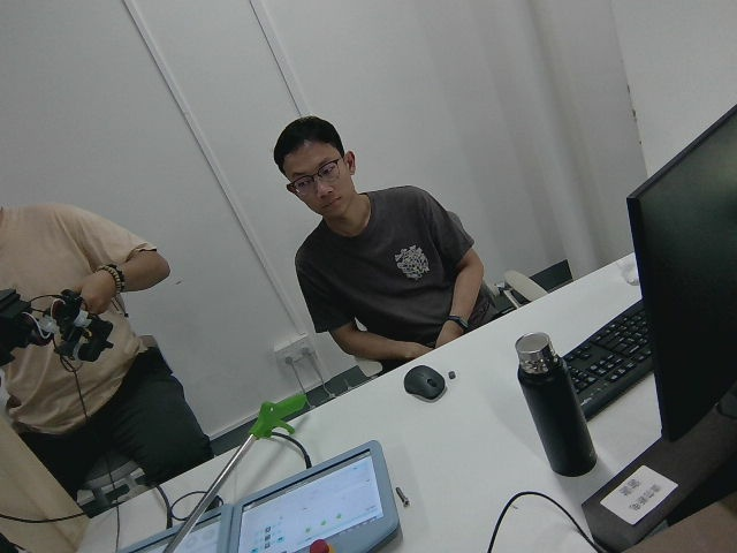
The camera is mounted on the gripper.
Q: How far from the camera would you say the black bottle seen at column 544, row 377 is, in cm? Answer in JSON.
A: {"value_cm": 72}
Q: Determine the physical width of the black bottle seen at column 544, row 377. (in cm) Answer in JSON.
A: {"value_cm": 6}
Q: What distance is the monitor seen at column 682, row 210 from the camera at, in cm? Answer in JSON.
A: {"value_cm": 52}
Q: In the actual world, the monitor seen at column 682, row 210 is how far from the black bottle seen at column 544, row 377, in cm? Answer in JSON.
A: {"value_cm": 30}
